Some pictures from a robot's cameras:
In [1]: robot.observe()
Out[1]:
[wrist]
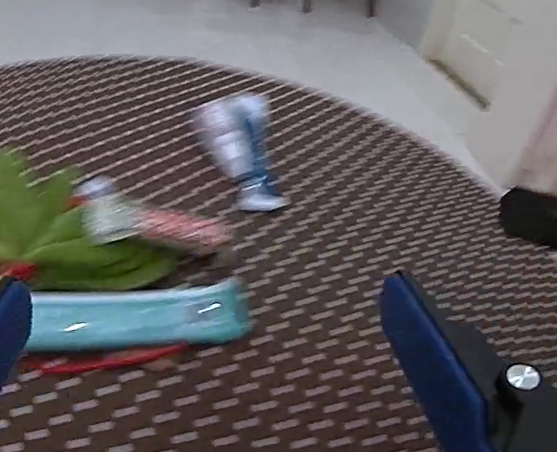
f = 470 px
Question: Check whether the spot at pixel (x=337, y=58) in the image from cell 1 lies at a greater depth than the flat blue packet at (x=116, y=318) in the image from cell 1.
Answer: yes

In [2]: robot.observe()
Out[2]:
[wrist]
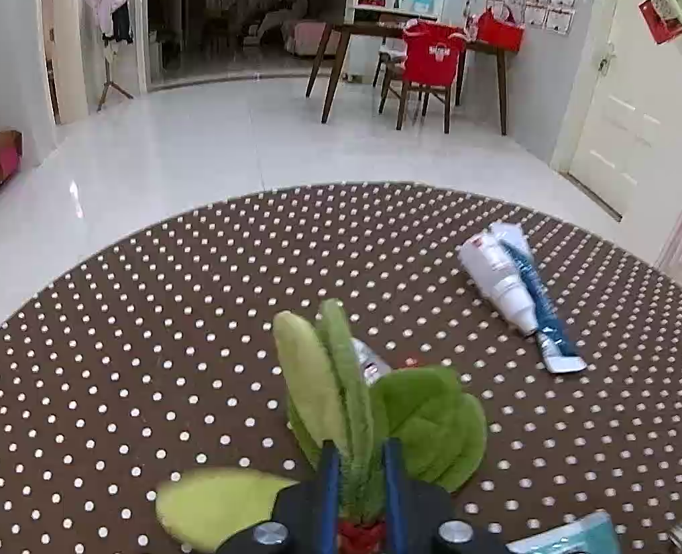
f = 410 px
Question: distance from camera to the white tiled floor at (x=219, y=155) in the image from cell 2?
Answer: 228 centimeters

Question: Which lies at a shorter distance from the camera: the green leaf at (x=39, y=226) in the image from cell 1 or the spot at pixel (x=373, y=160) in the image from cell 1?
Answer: the green leaf at (x=39, y=226) in the image from cell 1

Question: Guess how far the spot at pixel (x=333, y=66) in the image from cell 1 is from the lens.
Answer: 240 centimeters

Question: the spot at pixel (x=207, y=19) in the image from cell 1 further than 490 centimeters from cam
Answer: no

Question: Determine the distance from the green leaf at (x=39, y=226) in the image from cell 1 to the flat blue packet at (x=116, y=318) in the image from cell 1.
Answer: 6 centimeters

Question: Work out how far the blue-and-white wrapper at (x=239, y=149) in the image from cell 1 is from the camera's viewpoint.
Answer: 31 centimeters

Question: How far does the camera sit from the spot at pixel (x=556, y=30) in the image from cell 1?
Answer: 152 centimeters

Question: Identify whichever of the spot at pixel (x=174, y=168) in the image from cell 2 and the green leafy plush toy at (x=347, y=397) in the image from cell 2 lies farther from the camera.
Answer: the spot at pixel (x=174, y=168) in the image from cell 2

